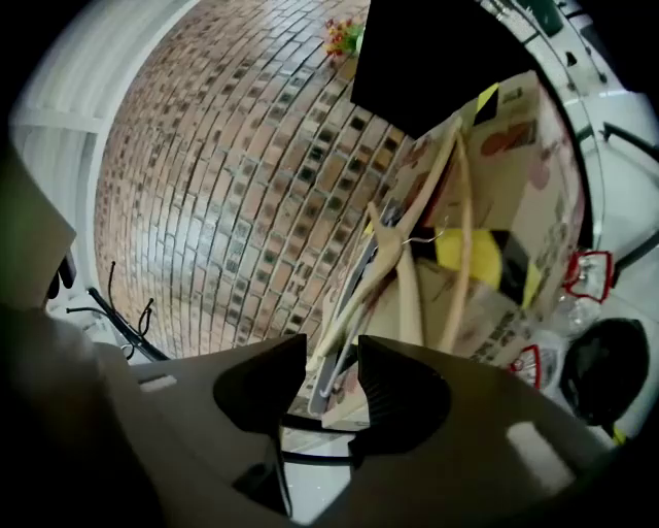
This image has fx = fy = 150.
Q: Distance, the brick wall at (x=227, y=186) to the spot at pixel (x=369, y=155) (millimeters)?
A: 454 millimeters.
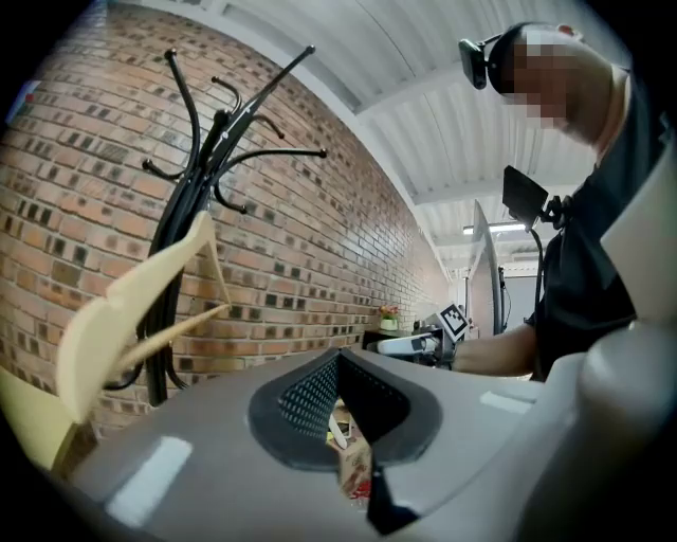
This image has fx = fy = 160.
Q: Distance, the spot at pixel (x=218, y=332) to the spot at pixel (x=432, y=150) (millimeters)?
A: 2305 millimeters.
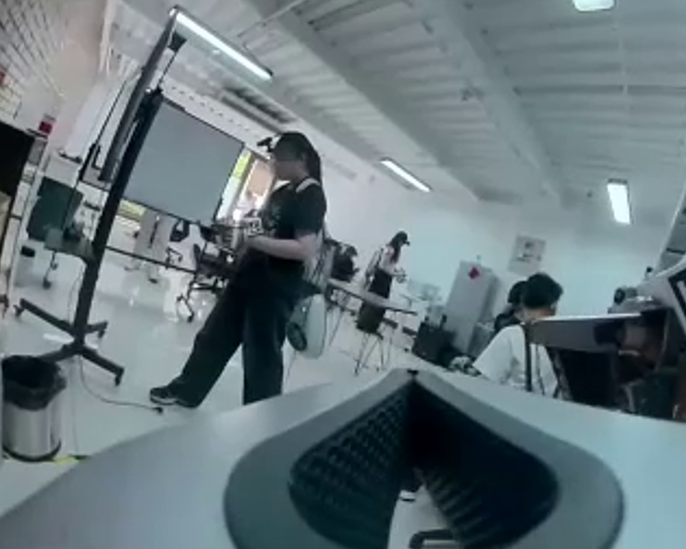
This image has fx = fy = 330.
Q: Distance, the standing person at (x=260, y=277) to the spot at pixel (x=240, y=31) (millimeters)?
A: 3033 millimeters.
